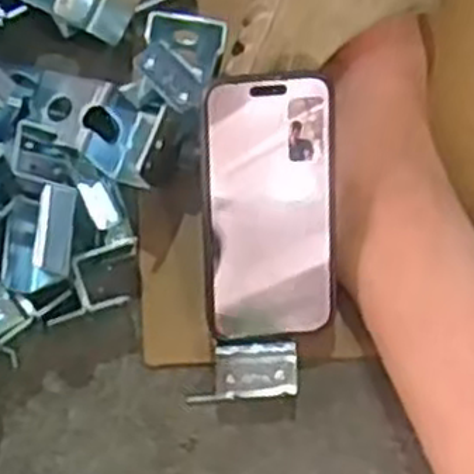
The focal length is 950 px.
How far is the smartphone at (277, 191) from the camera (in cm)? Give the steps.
Edge pixels: (267, 77), (270, 339)
Actual span across the view ≈ 14.4 cm
Span in pixels = √((270 - 267)² + (339 - 77)²) = 262 px
Distance = focal length × actual span / span in pixels = 950 × 14.4 / 262 = 52.2 cm
